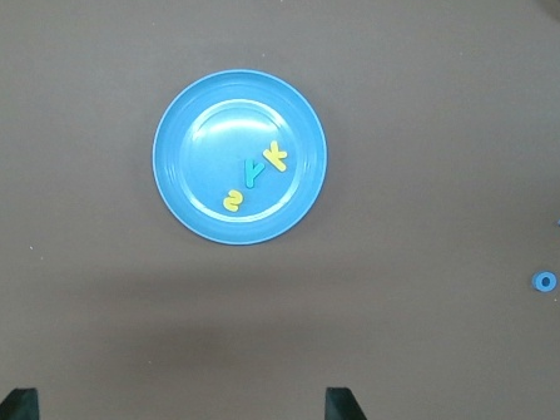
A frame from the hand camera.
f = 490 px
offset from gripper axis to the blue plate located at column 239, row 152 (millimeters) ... right: 39, up: 99
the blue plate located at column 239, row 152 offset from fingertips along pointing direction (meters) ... 0.412
